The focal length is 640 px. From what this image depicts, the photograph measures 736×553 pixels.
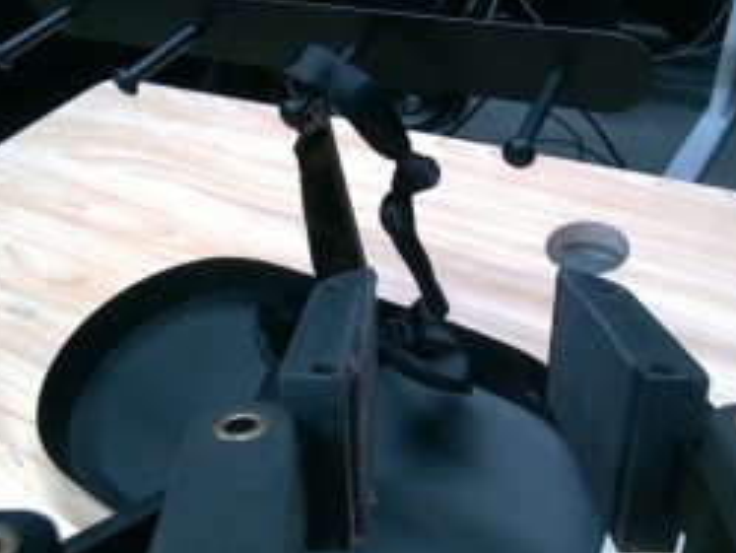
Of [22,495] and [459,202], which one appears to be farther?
[459,202]

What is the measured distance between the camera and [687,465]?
0.227ft

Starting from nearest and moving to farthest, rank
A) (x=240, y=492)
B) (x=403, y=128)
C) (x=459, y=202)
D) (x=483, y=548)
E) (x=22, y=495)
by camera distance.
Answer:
(x=240, y=492), (x=403, y=128), (x=483, y=548), (x=22, y=495), (x=459, y=202)

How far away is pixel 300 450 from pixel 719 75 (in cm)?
166.1

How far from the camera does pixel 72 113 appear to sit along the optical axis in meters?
0.653

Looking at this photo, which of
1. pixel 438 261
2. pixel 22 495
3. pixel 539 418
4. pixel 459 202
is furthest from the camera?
pixel 459 202

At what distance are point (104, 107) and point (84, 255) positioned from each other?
236mm

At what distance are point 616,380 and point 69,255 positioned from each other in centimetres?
47.1

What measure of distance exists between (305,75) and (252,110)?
419 mm

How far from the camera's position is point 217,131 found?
0.574 m

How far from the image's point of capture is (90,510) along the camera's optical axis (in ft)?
1.039

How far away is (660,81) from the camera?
170.8cm

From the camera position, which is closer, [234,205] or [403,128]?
[403,128]

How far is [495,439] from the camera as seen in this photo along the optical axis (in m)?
0.296

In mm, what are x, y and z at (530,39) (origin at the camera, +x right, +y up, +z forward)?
(46, 67, 181)

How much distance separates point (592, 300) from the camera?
89mm

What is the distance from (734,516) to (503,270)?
0.330 m

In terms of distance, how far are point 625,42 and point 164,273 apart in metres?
0.299

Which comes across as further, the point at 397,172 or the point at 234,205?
the point at 234,205

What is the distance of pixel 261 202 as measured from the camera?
483mm

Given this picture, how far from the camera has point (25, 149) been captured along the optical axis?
613mm

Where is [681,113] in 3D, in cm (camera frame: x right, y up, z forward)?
(79.0, 41.0, 157.7)

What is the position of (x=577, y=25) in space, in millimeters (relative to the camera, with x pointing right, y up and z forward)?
(531, 633, 1605)
